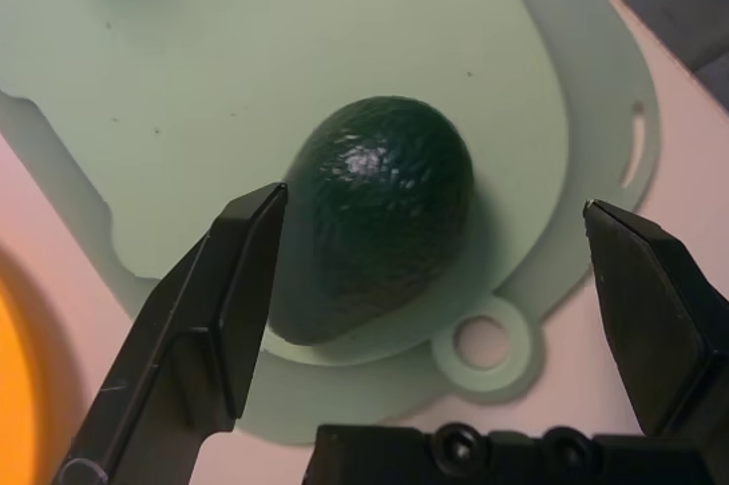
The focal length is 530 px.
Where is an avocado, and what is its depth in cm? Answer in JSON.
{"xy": [381, 181], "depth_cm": 13.6}
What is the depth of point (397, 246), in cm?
13.9
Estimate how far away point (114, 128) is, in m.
0.225
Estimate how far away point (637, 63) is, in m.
0.175
